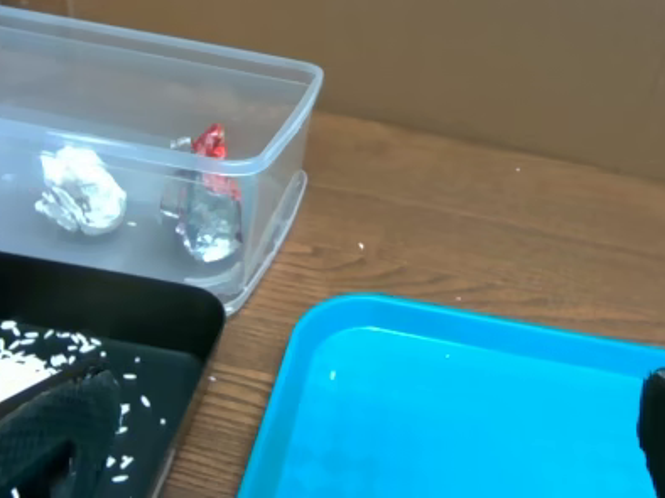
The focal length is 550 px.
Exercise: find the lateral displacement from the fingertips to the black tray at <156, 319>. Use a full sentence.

Compared with the fingertips, the black tray at <156, 319> sits off to the side by 0.119 metres left.

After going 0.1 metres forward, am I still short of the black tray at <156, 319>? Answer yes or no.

Yes.

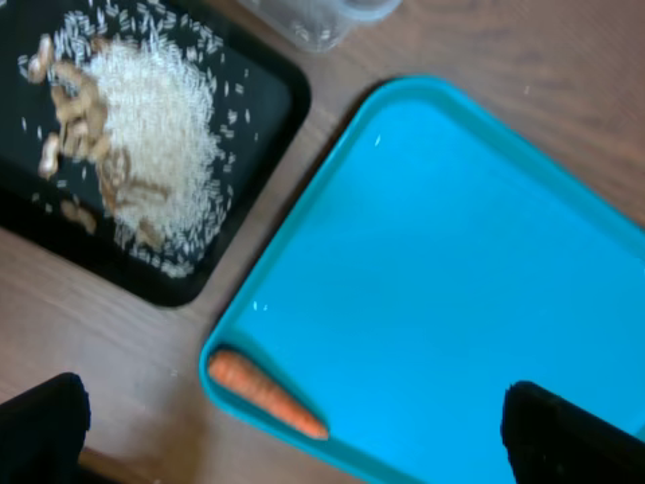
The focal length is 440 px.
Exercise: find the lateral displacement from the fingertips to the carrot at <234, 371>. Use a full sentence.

Compared with the fingertips, the carrot at <234, 371> sits off to the side by 0.048 metres left.

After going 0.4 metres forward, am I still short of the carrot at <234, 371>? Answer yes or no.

No.

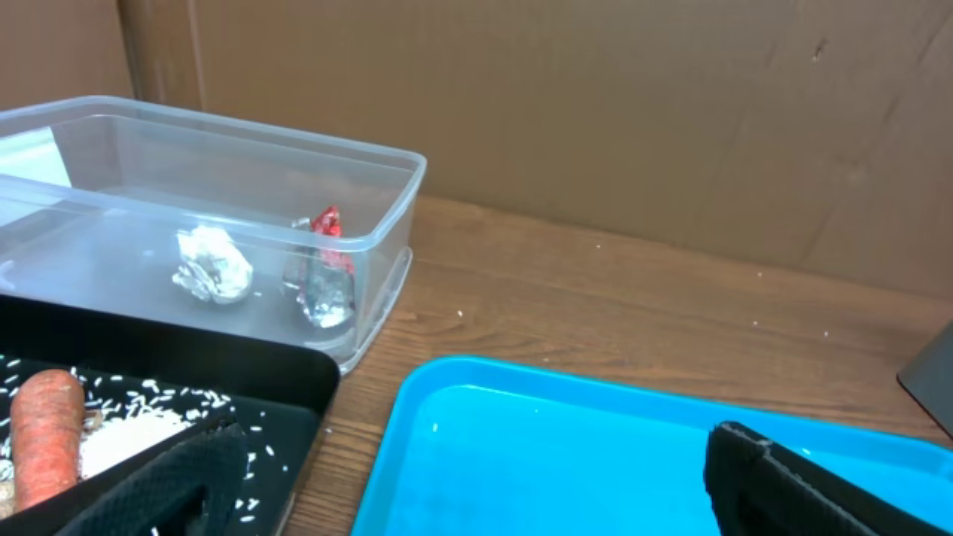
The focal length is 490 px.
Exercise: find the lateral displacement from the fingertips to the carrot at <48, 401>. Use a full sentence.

Compared with the fingertips, the carrot at <48, 401> sits off to the side by 0.216 metres left.

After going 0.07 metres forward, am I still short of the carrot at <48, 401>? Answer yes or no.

Yes.

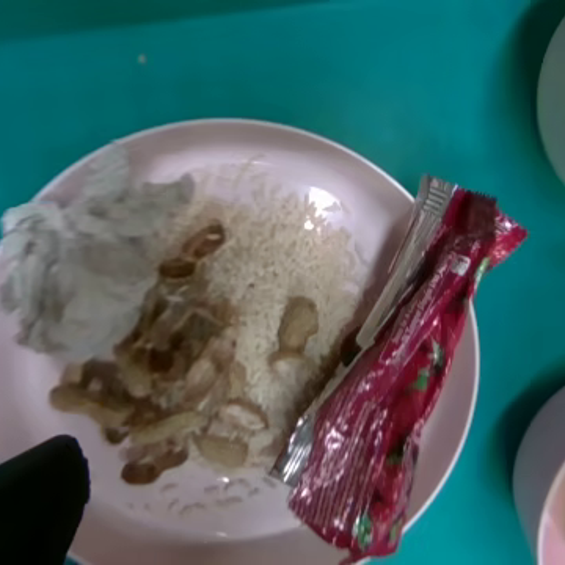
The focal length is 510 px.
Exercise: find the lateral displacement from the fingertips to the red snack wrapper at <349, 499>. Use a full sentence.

Compared with the fingertips, the red snack wrapper at <349, 499> sits off to the side by 0.007 metres right.

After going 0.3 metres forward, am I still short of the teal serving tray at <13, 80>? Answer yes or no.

No.

